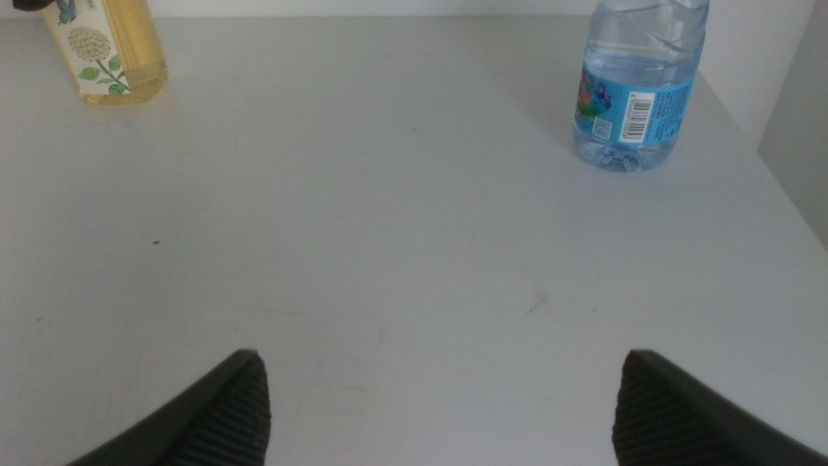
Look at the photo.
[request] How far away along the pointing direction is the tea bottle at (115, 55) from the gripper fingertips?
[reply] Roughly 13.1 in
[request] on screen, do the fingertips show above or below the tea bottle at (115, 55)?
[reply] Below
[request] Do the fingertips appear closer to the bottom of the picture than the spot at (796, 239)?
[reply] Yes
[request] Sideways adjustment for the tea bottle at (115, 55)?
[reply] Left by 8.6 in
